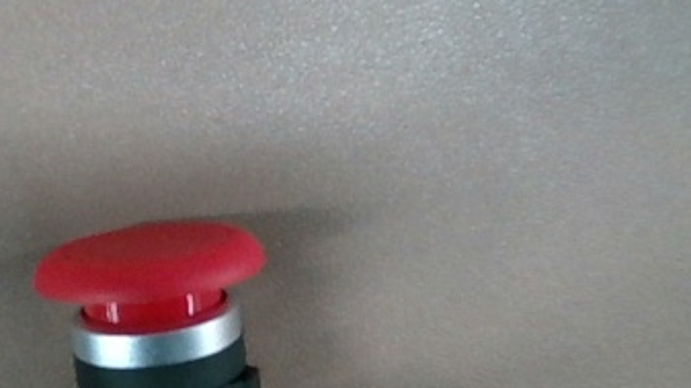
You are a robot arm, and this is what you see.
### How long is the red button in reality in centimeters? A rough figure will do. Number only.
4

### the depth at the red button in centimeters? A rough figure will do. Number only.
13

